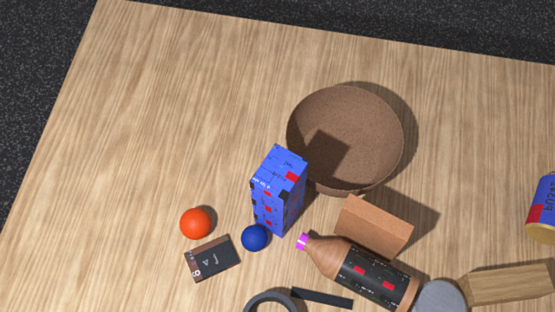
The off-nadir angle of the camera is 24°.
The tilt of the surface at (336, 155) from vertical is 90°.
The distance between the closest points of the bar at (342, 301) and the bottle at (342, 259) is 0.6 inches.
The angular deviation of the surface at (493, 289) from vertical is 90°.
